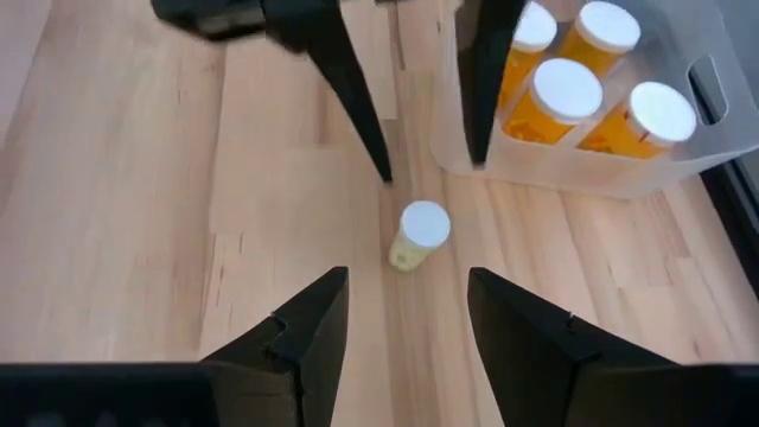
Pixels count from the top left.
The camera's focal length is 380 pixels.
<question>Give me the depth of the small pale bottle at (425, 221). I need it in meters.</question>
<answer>0.194</answer>
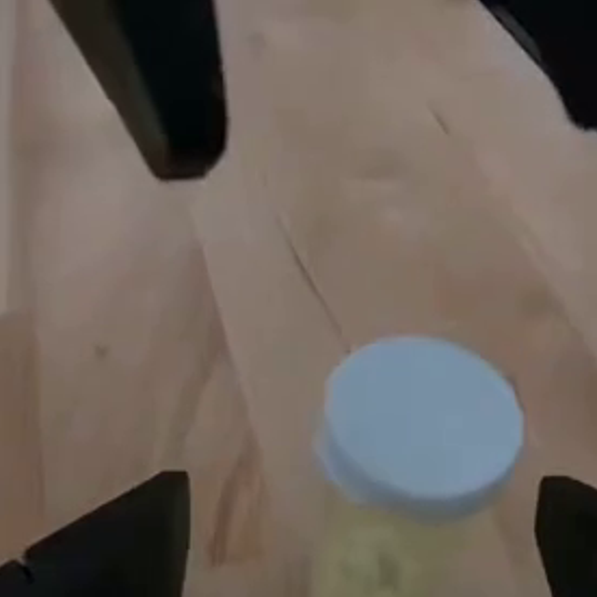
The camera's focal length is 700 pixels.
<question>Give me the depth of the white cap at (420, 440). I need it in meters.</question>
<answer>0.093</answer>
